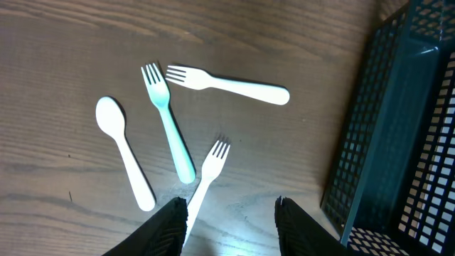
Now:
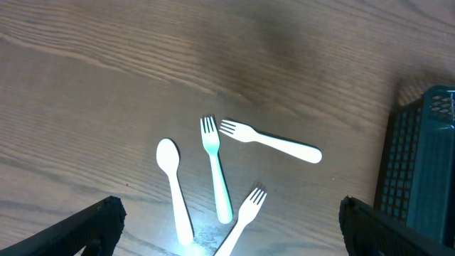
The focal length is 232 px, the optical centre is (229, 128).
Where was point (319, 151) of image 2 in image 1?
[286, 91]
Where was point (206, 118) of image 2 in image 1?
[148, 66]
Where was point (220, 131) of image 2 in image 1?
[167, 80]
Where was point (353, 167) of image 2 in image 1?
[326, 105]
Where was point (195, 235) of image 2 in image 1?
[157, 200]
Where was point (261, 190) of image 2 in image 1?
[224, 143]
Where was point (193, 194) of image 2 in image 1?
[149, 156]
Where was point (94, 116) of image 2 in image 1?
[7, 79]
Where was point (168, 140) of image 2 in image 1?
[108, 98]
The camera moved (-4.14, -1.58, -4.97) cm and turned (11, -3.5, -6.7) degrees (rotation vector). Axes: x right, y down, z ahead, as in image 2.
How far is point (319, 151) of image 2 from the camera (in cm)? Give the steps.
Match in image 1: (286, 91)
Lens distortion: small
Without the rotation = (286, 91) rotated by (-11, 3.5, 6.7) degrees = (302, 143)
Shift in x = 302 - 319 = -17 px
Pixels from centre = 302 - 229 = 73 px
Depth = (focal length · move right - pixels from centre · move ahead) / shift = (232 · (-4.14) - 73 · (-4.97)) / (-17) = (-960.48 - (-362.81)) / (-17) = -597.67 / (-17) = 35.2 cm
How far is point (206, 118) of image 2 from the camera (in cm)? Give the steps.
Match in image 1: (148, 66)
Lens distortion: small
Without the rotation = (148, 66) rotated by (-11, 3.5, 6.7) degrees = (171, 105)
Shift in x = 171 - 206 = -35 px
Pixels from centre = 171 - 229 = -58 px
Depth = (focal length · move right - pixels from centre · move ahead) / shift = (232 · (-4.14) - (-58) · (-4.97)) / (-35) = (-960.48 - 288.26) / (-35) = -1248.74 / (-35) = 35.7 cm
